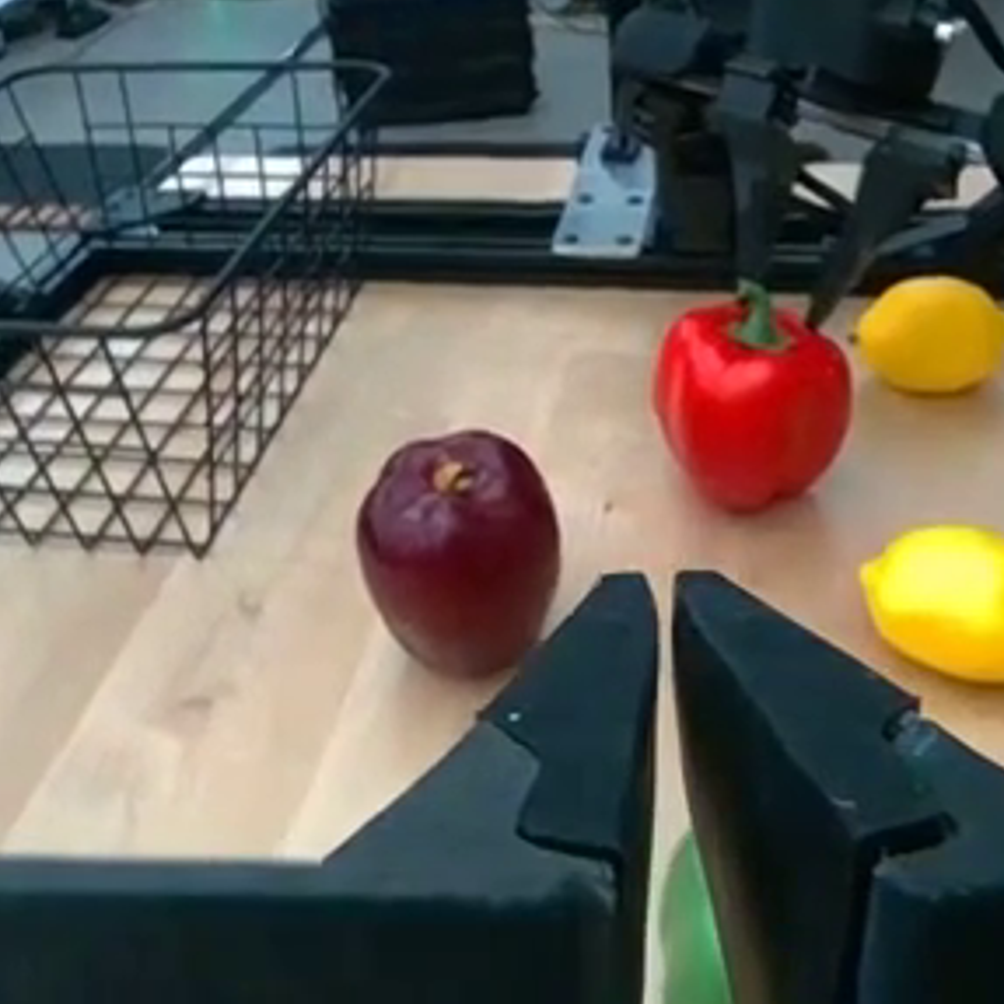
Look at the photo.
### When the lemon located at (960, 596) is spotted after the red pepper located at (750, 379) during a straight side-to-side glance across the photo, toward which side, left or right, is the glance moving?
right

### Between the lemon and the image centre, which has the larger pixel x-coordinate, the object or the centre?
the object

